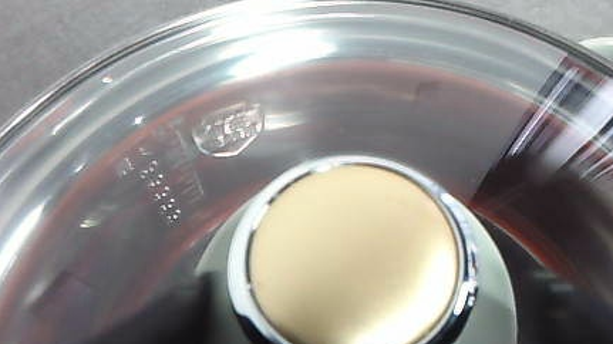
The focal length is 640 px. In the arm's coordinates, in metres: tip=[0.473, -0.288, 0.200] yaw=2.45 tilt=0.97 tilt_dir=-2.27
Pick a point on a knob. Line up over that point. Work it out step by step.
Knob: pixel (352, 263)
Spot straight below the gripper: (372, 290)
Gap right in the picture ≈ -0.004 m
Gap up in the picture ≈ 0.000 m
Picture right, in the arm's axes = (cos(yaw), sin(yaw)) = (cos(2.45), sin(2.45)) = (-0.770, 0.638)
Picture up, in the arm's axes = (-sin(yaw), cos(yaw)) = (-0.638, -0.770)
Move = gap right · picture right + gap up · picture up = -0.004 · (-0.770, 0.638) + 0.000 · (-0.638, -0.770) = (0.003, -0.003) m
New position = tip + move = (0.473, -0.288) + (0.003, -0.003) = (0.476, -0.291) m
Length of the move = √(0.003² + (-0.003)²) = 0.004 m
Lined up before moving (within 0.02 m)? 0.004 < 0.02, so yes
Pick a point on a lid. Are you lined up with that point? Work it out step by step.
Lid: pixel (336, 90)
Spot straight below the gripper: (372, 290)
Gap right in the picture ≈ -0.013 m
Gap up in the picture ≈ 0.094 m
Picture right, in the arm's axes = (cos(yaw), sin(yaw)) = (cos(2.45), sin(2.45)) = (-0.770, 0.638)
Picture up, in the arm's axes = (-sin(yaw), cos(yaw)) = (-0.638, -0.770)
Move = gap right · picture right + gap up · picture up = -0.013 · (-0.770, 0.638) + 0.094 · (-0.638, -0.770) = (-0.050, -0.081) m
New position = tip + move = (0.473, -0.288) + (-0.050, -0.081) = (0.423, -0.369) m
Length of the move = √((-0.050)² + (-0.081)²) = 0.095 m
Lined up (within 0.02 m)? 0.095 ≥ 0.02, so no
